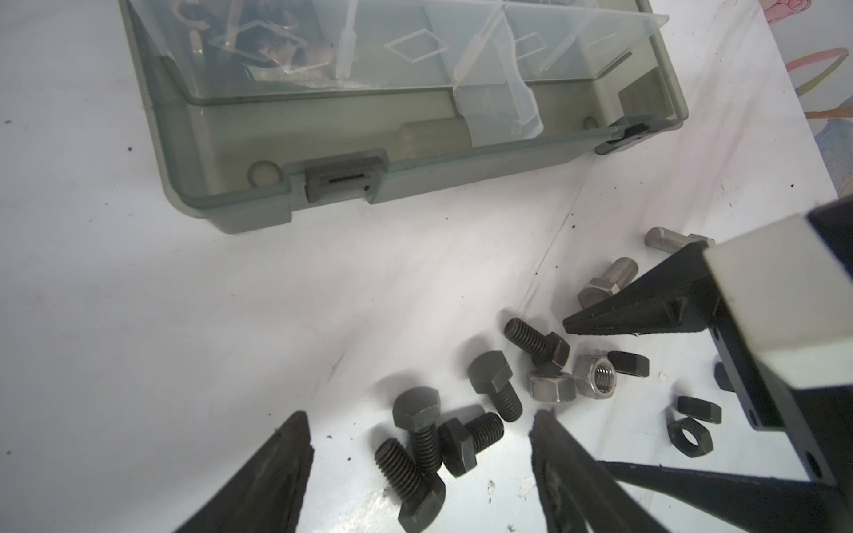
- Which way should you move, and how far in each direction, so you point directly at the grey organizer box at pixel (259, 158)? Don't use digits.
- Eight centimetres left; six centimetres up
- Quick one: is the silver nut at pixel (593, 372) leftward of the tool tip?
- No
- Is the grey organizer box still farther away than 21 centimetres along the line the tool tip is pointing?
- No
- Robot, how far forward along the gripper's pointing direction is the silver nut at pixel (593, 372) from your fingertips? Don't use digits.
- Seven centimetres
